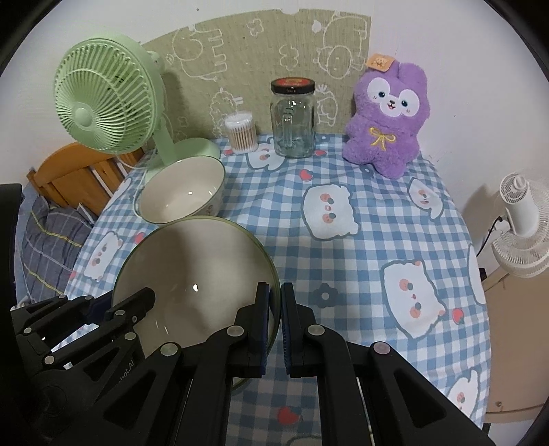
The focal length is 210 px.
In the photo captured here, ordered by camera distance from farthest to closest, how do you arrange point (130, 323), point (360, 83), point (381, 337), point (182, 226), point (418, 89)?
point (360, 83) > point (418, 89) > point (381, 337) > point (182, 226) > point (130, 323)

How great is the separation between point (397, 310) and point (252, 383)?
7.01 inches

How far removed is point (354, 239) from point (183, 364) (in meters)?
0.247

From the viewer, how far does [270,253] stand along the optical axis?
0.860 ft

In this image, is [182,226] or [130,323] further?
[182,226]

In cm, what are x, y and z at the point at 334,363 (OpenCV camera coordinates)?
(2.0, 4.2, 5.9)

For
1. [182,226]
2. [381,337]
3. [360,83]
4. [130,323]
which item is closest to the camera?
[130,323]

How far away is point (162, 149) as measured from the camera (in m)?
0.344

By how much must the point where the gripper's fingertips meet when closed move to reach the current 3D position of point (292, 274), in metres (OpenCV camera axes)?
(0.022, 0.008, 0.114)

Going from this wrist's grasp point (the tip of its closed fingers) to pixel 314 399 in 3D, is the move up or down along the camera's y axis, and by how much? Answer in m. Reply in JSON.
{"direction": "down", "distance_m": 0.125}

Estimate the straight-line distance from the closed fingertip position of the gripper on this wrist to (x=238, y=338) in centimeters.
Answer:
5.7

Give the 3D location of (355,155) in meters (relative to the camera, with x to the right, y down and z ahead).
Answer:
(0.145, -0.141, 0.331)

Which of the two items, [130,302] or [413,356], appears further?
[413,356]

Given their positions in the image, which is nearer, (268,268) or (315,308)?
(268,268)

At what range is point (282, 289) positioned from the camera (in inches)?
4.53

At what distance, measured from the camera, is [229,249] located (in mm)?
152

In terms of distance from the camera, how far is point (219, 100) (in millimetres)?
366

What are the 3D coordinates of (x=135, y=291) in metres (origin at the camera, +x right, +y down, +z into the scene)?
(-0.109, 0.044, 0.138)

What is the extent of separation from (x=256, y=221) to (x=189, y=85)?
33.4 cm

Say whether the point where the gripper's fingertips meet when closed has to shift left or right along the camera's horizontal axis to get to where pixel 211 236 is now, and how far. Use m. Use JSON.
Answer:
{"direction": "left", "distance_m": 0.047}

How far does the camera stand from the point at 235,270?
155 millimetres

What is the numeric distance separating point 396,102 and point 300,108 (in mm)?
157

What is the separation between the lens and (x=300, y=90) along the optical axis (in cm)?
25.9

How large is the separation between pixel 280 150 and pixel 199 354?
0.364 metres

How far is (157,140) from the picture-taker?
0.325 metres

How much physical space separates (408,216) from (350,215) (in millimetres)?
97

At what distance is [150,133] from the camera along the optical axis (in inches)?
9.61
